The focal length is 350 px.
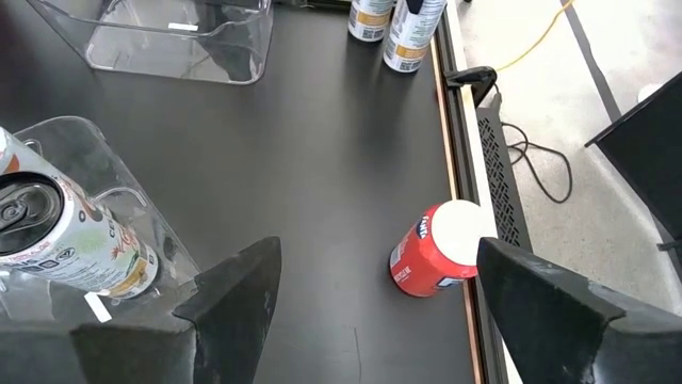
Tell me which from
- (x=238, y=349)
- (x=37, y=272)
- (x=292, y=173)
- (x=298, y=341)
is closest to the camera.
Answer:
(x=238, y=349)

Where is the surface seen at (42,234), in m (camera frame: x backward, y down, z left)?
(-0.198, 0.024, 0.177)

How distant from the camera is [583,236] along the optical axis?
4.566 ft

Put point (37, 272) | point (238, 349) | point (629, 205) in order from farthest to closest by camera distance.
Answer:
point (629, 205) → point (37, 272) → point (238, 349)

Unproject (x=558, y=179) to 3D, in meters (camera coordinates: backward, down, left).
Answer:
(-1.501, -0.060, -0.938)

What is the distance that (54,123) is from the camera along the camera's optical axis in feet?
0.931

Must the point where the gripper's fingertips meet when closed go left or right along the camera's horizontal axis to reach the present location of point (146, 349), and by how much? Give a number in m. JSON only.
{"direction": "left", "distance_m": 0.037}

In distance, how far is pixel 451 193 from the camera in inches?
16.88

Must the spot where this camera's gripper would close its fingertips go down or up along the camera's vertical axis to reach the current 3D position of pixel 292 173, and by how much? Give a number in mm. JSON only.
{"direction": "up", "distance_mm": 42}

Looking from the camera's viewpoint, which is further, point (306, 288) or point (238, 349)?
point (306, 288)

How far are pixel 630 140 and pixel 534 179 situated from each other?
0.412 m

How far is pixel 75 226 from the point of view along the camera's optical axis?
0.212 m

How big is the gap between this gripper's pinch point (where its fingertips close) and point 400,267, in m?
0.240

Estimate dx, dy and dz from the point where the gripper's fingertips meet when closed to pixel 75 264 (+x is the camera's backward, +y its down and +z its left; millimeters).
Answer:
(-118, 29, 191)

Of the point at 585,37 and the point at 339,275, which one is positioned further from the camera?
the point at 585,37

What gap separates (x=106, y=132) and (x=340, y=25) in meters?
0.358

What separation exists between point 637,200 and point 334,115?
5.515 ft

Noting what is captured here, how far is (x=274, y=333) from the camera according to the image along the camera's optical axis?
33.8cm

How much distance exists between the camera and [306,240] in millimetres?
381

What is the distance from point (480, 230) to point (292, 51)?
372 millimetres

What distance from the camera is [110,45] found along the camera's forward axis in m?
0.405

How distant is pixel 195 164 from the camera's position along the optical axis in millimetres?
403

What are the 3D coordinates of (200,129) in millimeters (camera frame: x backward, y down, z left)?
(-424, -79, 178)

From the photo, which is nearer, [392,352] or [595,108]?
[392,352]

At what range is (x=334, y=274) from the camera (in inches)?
14.52

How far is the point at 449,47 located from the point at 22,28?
0.590m

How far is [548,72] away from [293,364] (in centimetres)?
201.7
